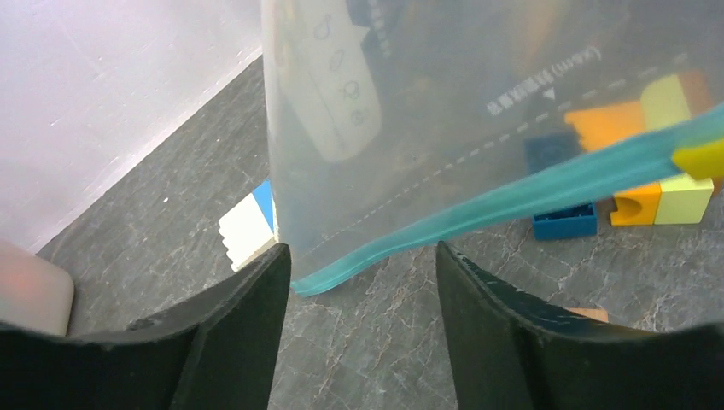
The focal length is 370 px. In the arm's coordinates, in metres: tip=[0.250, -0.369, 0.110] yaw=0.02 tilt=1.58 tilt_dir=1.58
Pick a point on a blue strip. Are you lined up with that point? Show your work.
Blue strip: pixel (262, 192)
Going straight down, the gripper lands at: (433, 333)
Error right in the image ≈ -0.124 m
Error up in the image ≈ 0.132 m
Image right, in the arm's axes = (cos(yaw), sin(yaw)) = (cos(0.02), sin(0.02)) = (1.000, 0.020)
Image up, in the arm's axes = (-sin(yaw), cos(yaw)) = (-0.020, 1.000)
Move = error right · image right + error up · image up = -0.124 · (1.000, 0.020) + 0.132 · (-0.020, 1.000) = (-0.127, 0.130) m
New position = tip + move = (0.250, -0.369) + (-0.127, 0.130) = (0.123, -0.239) m
Distance to move = √((-0.127)² + 0.130²) = 0.182 m
Lined up (within 0.02 m)? 0.182 ≥ 0.02, so no
